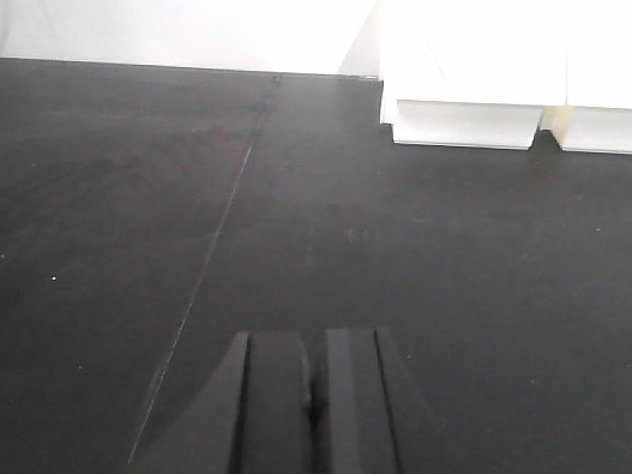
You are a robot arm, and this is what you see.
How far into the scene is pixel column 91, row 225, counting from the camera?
about 442 millimetres
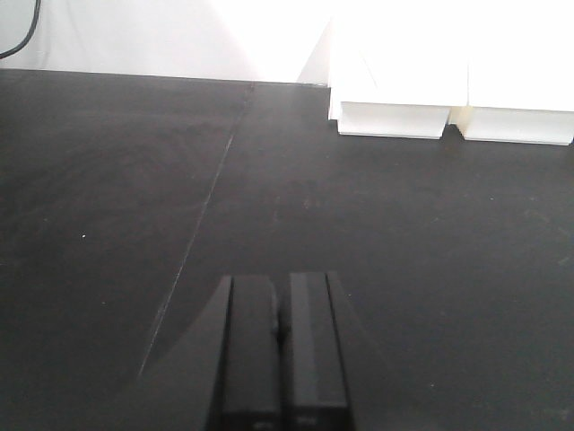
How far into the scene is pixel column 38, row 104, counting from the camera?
about 638 millimetres
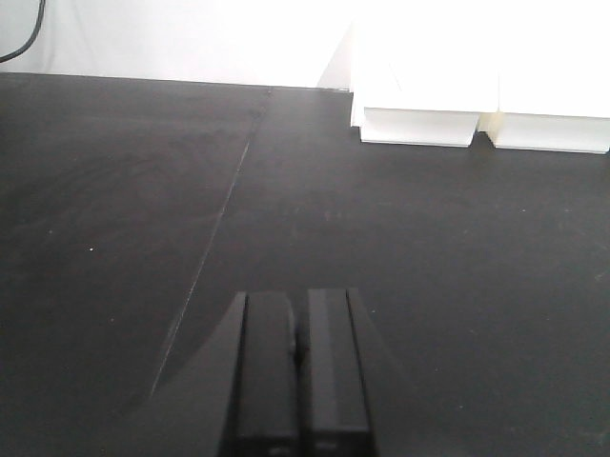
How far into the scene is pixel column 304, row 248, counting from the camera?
about 392 millimetres
